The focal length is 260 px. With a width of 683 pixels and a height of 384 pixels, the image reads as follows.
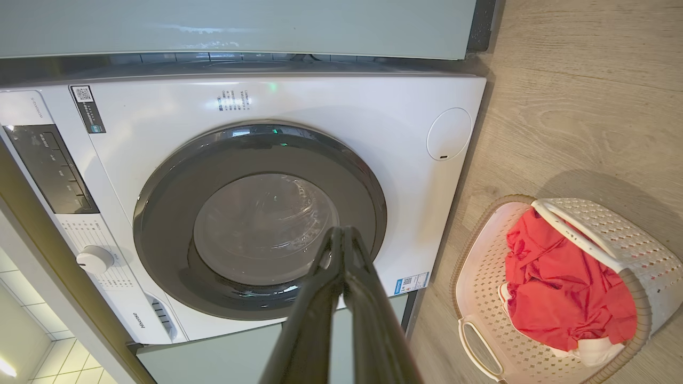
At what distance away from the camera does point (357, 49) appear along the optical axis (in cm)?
44.7

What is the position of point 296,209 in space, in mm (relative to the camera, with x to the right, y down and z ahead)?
(-93, 43, 576)

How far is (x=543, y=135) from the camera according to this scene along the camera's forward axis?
1.496ft

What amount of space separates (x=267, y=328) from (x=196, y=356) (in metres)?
0.198

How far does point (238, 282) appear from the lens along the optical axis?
0.601m

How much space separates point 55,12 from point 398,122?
0.541 meters

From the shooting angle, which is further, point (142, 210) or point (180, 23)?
point (142, 210)

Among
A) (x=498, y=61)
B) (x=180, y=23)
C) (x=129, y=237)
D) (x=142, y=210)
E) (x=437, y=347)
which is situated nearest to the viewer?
(x=180, y=23)

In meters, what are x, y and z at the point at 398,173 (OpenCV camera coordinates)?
(0.127, -0.036, 0.570)

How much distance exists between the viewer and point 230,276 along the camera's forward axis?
1.938 feet

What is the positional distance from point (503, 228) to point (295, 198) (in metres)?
0.388

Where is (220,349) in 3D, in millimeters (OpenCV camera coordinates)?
(-320, 427, 696)

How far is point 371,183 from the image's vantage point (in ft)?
1.696

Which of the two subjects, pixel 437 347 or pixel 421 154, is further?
pixel 437 347

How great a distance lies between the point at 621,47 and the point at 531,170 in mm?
220

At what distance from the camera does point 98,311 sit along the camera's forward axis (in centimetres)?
52.9

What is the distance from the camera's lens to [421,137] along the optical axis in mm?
545

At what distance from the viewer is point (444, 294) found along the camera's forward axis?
31.00 inches

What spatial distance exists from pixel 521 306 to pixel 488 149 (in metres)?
0.321

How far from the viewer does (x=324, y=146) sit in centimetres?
45.4

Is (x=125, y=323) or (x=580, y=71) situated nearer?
(x=580, y=71)

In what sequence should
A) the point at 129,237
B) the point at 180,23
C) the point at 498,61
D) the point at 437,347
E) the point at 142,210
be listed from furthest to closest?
the point at 437,347 > the point at 498,61 > the point at 129,237 > the point at 142,210 > the point at 180,23

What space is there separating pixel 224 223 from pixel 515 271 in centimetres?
54.4
